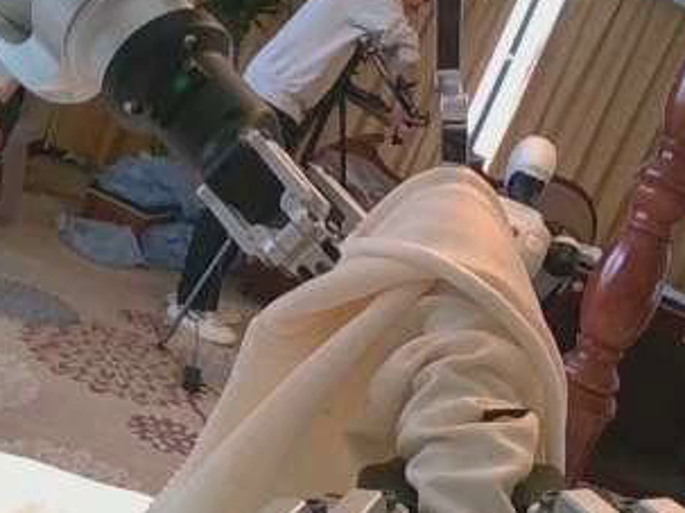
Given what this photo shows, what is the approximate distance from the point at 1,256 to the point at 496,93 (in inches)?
113.38

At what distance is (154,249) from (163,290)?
365 millimetres

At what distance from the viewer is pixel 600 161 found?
5004mm

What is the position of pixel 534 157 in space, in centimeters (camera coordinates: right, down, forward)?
(64.6, -33.5, 293.7)

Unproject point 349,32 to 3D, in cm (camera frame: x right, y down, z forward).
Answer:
(2.9, -81.0, 322.6)

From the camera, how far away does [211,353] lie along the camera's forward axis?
3160 mm

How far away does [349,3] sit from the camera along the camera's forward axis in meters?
3.210

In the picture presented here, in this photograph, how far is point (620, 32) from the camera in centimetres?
492.3

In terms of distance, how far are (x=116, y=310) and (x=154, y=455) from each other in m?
1.039

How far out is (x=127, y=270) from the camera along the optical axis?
3790mm

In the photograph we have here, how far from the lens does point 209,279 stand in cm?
333.3

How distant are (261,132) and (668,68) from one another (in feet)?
16.348

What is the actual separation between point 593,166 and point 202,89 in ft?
15.932

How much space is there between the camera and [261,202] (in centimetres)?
38.8

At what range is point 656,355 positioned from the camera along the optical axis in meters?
3.387

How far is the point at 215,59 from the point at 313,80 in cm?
288.6

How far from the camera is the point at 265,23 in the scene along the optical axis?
4.599m

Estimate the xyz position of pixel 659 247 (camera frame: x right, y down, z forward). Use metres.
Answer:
(0.348, -0.010, 0.948)
